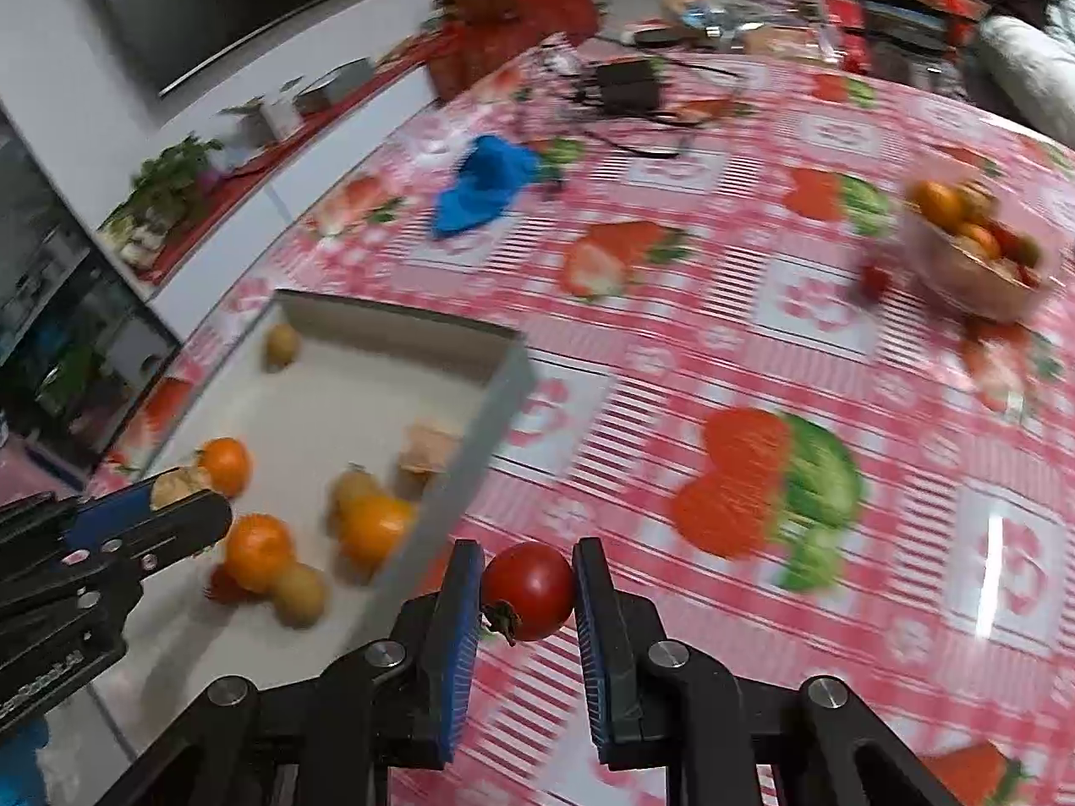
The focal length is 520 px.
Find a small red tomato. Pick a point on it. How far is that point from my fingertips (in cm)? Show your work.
Where the fingertips would meet: pixel (532, 564), depth ≈ 12.9 cm
Small red tomato: pixel (530, 589), depth ≈ 10.3 cm
Ahead = object depth - fingertip depth = 10.3 - 12.9 = -2.6 cm
Right of the fingertips ≈ -0.1 cm
Down from the fingertips ≈ -0.2 cm
Total distance = sqrt(ahead^2 + right^2 + down^2) = sqrt((-2.6)^2 + (-0.1)^2 + (-0.2)^2) = 2.6 cm
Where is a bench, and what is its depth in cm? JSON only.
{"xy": [326, 145], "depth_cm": 156.5}
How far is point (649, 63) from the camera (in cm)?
40.6
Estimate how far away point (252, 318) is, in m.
0.36
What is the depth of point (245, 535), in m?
0.21
